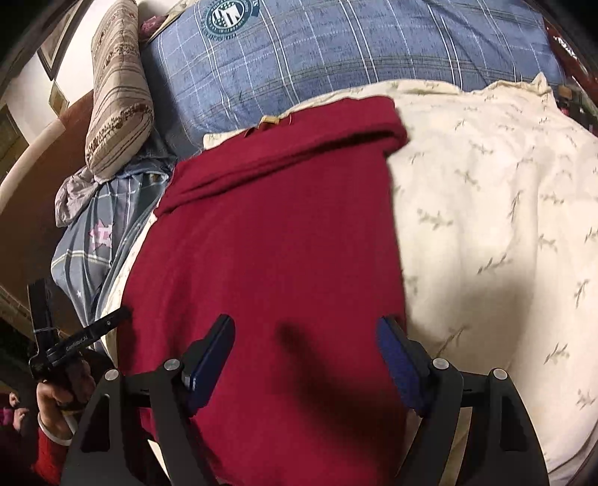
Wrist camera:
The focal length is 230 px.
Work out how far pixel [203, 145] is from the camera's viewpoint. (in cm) ~50.2cm
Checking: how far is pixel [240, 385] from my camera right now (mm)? ~128mm
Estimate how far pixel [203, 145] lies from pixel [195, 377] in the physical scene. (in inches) ~22.8in
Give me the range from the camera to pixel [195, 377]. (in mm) ~67mm
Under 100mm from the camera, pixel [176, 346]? no
